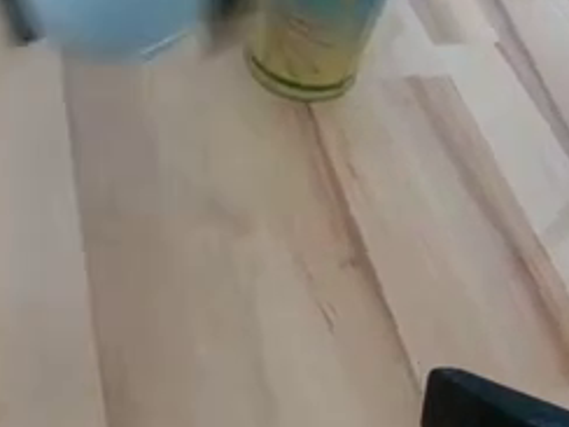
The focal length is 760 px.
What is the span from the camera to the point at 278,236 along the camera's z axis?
0.383 meters

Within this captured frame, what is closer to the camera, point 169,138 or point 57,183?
point 57,183

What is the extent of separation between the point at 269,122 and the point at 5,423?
22.2cm

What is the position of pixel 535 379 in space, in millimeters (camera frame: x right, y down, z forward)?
(109, 75, 366)

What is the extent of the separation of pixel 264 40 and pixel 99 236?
147mm

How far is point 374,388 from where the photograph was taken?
34.2cm

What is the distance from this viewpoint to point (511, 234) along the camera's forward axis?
1.377 ft

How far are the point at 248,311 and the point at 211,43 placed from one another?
187 mm

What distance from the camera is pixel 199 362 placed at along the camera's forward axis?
0.328 metres

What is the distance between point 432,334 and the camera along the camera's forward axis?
367mm

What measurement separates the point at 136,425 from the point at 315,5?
0.227 meters

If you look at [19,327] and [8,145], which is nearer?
[19,327]

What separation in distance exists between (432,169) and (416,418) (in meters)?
0.150

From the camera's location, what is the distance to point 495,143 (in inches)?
18.12

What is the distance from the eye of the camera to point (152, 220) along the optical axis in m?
0.372

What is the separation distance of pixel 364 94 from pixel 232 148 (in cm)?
9.4

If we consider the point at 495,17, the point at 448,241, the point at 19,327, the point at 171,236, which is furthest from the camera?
the point at 495,17

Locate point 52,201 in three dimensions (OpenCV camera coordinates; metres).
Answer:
(-0.115, -0.006, 0.365)

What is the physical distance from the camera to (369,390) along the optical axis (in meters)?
0.341

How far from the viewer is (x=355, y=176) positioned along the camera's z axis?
0.421 metres

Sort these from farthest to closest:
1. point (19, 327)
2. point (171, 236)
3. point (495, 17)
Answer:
1. point (495, 17)
2. point (171, 236)
3. point (19, 327)

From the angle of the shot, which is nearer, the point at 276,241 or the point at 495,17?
the point at 276,241

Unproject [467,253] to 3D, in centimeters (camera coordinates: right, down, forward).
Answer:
(8.7, 2.1, 40.5)
